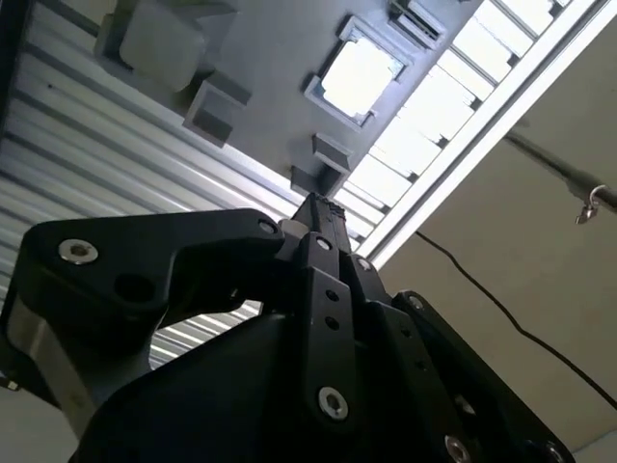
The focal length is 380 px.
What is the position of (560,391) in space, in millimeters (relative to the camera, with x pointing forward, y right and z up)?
(1904, 1276, -809)

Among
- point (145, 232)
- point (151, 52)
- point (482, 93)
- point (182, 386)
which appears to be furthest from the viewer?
point (482, 93)

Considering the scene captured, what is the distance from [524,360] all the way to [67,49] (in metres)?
2.04

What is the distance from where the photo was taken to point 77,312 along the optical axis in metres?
0.06

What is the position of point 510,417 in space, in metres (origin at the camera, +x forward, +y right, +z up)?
(0.084, 0.045, -0.041)

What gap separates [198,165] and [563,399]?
233.8 centimetres

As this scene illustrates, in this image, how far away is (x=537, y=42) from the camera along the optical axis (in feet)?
0.96

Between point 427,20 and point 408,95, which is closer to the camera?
point 427,20

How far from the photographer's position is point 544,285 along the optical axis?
151.4 cm

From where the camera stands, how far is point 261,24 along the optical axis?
0.28 meters

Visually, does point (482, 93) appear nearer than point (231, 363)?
No

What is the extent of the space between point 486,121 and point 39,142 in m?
0.39

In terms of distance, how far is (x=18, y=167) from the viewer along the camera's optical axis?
0.34 m

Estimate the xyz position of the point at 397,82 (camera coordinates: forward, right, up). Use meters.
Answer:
(0.296, 0.070, 0.116)

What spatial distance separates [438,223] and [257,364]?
1371 millimetres

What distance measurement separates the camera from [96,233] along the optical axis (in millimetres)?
75

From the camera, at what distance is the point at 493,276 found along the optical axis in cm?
148.9

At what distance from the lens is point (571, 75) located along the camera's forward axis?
110.0cm

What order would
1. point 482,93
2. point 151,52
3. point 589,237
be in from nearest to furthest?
point 151,52 < point 482,93 < point 589,237

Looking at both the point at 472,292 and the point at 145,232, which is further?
the point at 472,292

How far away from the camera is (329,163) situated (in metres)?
0.29

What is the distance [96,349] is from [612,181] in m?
1.63

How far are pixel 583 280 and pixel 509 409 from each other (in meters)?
1.77
